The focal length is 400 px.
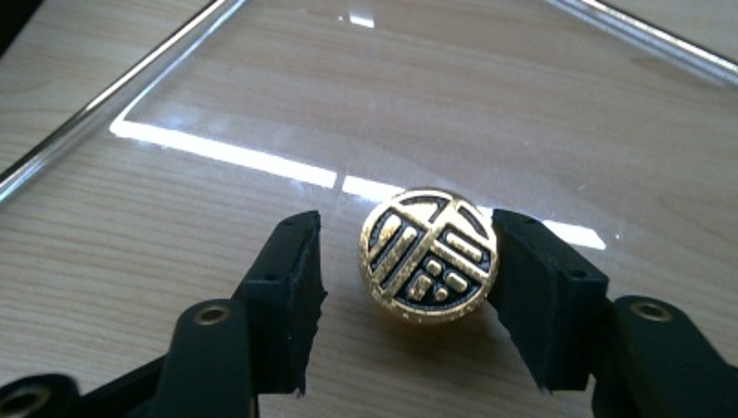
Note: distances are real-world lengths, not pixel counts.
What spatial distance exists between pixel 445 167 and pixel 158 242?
0.318 ft

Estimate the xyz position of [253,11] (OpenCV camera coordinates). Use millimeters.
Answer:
(-47, -81, 164)

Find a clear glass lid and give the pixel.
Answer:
(259, 94)

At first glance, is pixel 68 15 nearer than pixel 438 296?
No

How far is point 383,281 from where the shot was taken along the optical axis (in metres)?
0.082

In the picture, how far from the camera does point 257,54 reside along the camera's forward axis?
0.155 m

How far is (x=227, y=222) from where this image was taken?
0.425 ft

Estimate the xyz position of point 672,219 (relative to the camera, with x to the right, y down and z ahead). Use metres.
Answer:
(0.097, 0.003, 0.126)

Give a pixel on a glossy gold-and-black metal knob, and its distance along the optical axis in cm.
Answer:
(429, 255), 8.2 cm

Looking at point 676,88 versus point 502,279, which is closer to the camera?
point 502,279

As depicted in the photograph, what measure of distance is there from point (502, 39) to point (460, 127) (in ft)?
0.146

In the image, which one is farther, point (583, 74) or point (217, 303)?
point (583, 74)

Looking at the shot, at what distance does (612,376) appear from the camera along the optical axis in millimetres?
63

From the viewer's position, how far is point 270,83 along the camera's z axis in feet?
0.491

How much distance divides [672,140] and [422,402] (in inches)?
4.80

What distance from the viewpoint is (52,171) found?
0.454ft

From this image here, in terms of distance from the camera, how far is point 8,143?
143 mm

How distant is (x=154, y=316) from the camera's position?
119 millimetres

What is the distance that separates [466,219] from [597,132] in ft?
0.281
